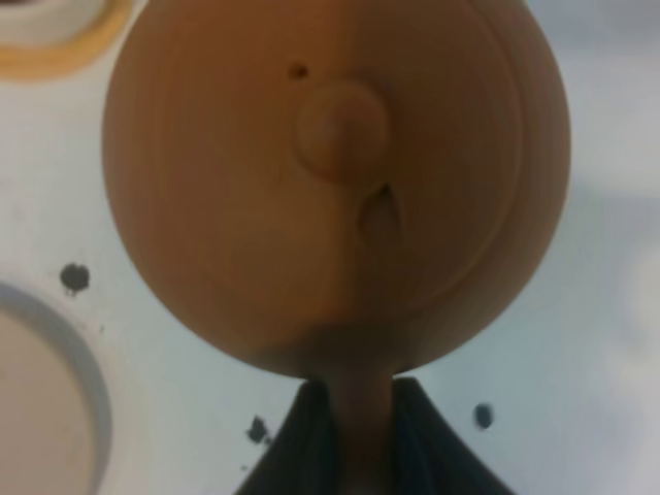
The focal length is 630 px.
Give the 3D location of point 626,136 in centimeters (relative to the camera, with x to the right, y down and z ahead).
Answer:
(13.4, -5.1, 28.8)

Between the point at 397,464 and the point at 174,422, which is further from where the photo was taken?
the point at 174,422

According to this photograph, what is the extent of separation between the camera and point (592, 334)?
0.28 m

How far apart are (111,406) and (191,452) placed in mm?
34

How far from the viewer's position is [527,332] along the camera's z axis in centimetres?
27.6

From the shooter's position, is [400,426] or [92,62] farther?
[92,62]

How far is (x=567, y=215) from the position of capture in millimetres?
280

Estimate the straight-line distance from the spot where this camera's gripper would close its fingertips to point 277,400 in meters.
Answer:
0.13

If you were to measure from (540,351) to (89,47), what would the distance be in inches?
8.58

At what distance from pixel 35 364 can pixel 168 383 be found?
0.05m

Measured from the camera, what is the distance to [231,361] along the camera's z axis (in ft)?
0.79

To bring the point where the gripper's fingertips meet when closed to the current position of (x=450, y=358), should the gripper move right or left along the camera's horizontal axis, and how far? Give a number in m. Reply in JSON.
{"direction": "right", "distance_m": 0.047}

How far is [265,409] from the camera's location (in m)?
0.24

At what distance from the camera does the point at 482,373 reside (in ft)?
0.89

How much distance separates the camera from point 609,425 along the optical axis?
28.9cm

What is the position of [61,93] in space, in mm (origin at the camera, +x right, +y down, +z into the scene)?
(-95, -54, 222)

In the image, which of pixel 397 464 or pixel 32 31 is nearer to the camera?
pixel 397 464

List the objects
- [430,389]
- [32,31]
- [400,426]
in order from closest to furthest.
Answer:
[400,426]
[32,31]
[430,389]

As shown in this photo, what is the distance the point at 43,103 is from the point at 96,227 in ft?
0.15

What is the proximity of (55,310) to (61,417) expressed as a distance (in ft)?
0.12

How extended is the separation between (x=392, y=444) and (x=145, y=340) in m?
0.15

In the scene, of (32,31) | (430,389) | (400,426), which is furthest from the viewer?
(430,389)

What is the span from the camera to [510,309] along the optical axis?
0.894 feet

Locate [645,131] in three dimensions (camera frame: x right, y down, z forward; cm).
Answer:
(14.3, -5.4, 29.1)

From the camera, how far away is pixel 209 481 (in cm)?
24.0

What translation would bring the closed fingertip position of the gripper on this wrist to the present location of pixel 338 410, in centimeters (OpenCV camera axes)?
(-0.1, -0.3, -1.5)

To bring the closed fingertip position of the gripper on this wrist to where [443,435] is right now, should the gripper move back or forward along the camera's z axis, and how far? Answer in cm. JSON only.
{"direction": "back", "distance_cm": 2.7}
